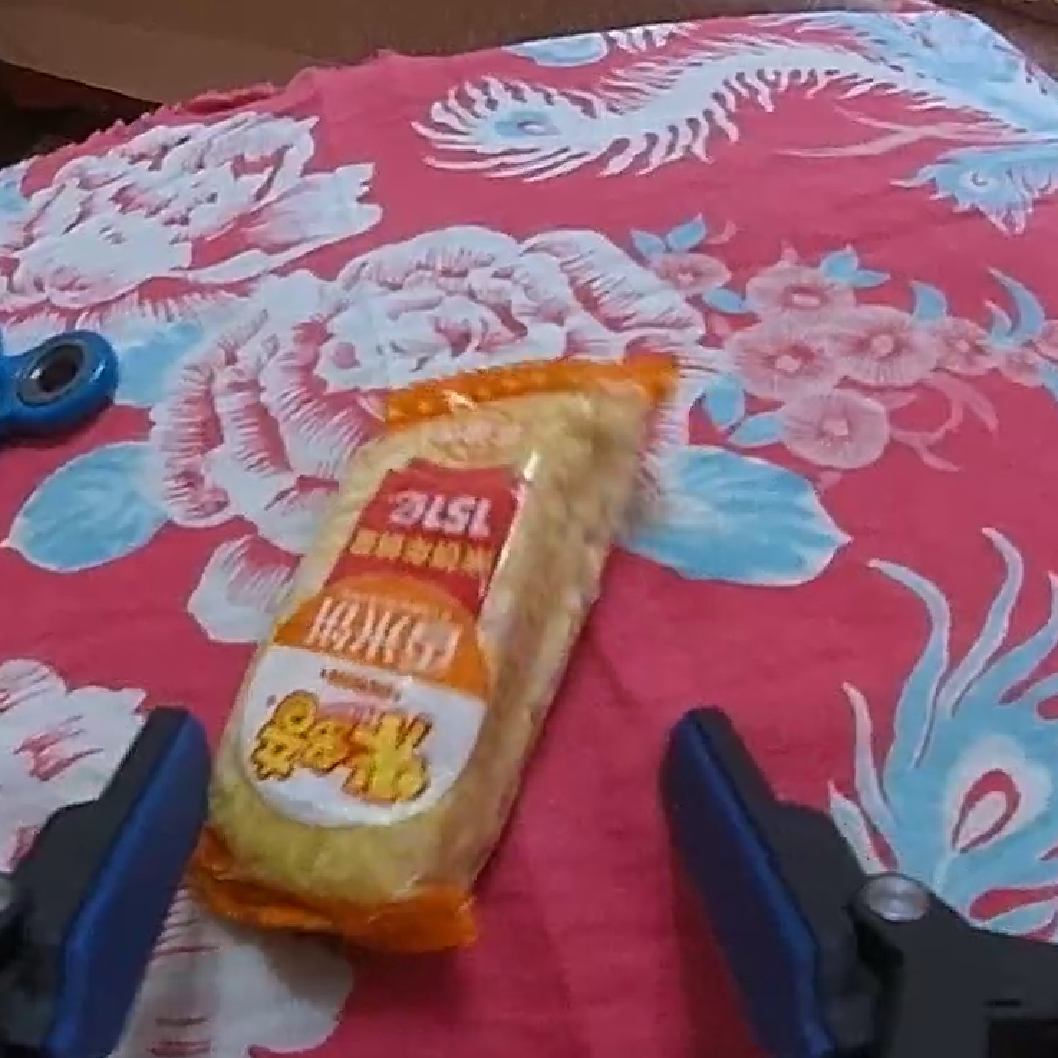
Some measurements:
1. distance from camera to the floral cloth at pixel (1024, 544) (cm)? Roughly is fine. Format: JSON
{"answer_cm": 13}
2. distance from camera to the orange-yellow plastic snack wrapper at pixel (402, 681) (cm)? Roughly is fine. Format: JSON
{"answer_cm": 12}
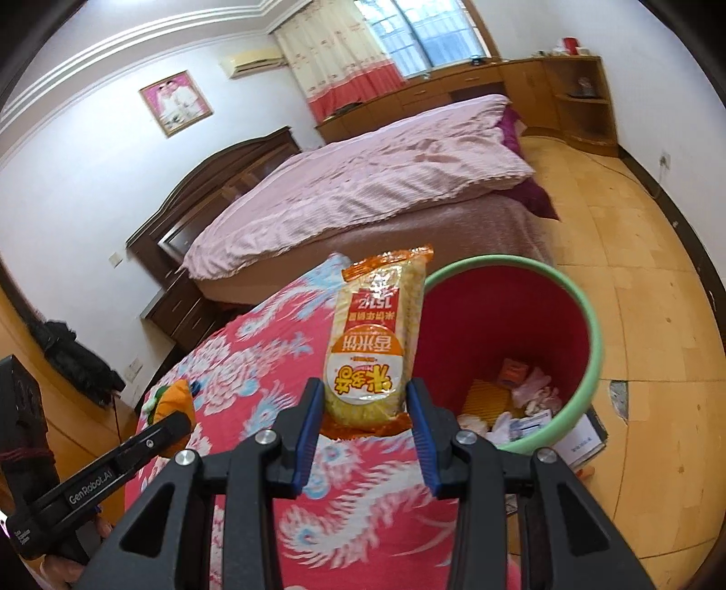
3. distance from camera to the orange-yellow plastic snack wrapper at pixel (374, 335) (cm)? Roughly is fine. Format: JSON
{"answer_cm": 12}
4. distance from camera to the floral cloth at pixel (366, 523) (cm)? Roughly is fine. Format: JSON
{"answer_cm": 16}
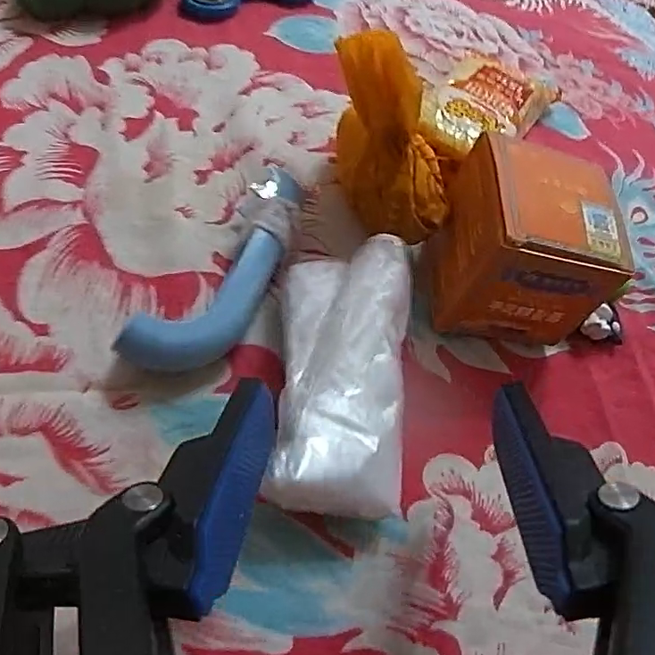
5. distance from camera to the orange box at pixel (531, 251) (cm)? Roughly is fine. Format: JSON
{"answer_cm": 14}
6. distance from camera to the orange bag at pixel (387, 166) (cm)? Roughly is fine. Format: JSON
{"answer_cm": 17}
